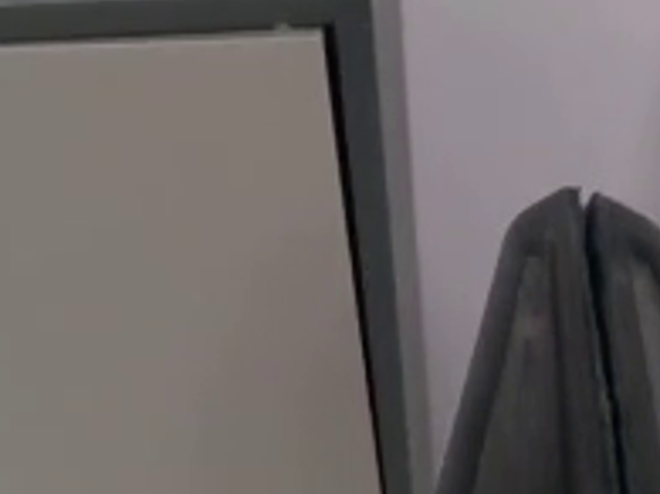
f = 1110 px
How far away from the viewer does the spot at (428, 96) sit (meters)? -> Approximately 0.602 meters.
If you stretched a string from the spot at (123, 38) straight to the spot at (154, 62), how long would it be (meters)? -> About 0.009 meters, straight-line.
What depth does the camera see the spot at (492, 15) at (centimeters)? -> It's roughly 56.1 centimeters from the lens.
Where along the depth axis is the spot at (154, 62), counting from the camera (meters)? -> 0.286 meters from the camera.
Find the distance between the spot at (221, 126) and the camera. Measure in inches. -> 11.7 inches, roughly.
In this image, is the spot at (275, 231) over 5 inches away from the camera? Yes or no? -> Yes
